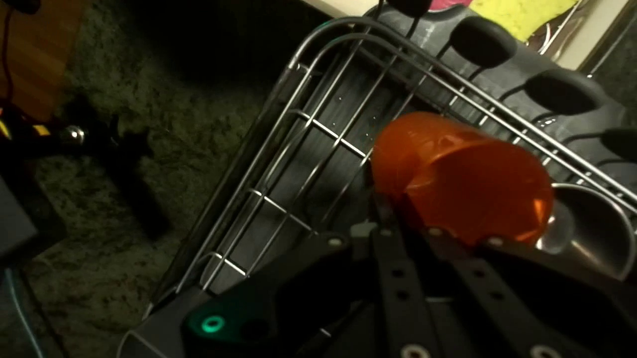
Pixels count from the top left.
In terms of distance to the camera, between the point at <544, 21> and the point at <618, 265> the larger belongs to the point at <544, 21>.
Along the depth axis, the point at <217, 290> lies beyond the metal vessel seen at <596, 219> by 13 cm.
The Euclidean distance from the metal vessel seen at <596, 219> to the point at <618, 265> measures 3 cm.
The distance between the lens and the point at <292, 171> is 36 cm.
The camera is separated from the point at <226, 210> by 33 cm.
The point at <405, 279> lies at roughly 10 cm from the camera.
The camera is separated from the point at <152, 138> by 43 cm.
